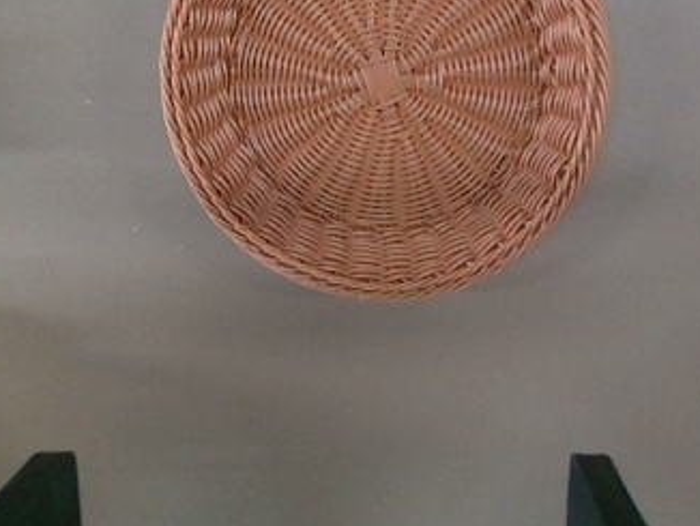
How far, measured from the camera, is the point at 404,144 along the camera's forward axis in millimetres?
590

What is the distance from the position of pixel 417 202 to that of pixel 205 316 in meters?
0.19

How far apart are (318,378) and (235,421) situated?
7.7 cm

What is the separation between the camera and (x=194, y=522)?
0.71m

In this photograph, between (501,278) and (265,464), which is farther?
(265,464)

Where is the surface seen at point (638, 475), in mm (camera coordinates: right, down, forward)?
(228, 167, 658)

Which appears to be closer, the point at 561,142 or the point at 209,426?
the point at 561,142

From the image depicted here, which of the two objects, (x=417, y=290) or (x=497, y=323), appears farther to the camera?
(x=497, y=323)

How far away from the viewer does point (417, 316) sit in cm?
63.4

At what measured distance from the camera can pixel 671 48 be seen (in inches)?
21.99

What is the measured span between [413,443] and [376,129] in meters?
0.25

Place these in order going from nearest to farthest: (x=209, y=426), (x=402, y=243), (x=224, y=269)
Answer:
(x=402, y=243)
(x=224, y=269)
(x=209, y=426)

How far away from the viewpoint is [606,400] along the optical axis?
2.105ft

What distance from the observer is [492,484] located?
671 mm

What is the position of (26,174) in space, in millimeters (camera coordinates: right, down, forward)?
(-240, -66, 628)

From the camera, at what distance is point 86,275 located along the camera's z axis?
0.65m

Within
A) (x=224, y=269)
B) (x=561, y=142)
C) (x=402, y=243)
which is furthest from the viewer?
(x=224, y=269)

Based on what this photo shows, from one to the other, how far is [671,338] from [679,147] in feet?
0.48

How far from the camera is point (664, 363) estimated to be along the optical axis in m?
0.63

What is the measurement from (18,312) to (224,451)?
19.4 centimetres

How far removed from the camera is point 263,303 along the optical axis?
2.108 ft

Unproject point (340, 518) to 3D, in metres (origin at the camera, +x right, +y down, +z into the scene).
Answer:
(-0.007, 0.206, 0.693)

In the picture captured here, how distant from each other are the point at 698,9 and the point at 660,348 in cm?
25.1
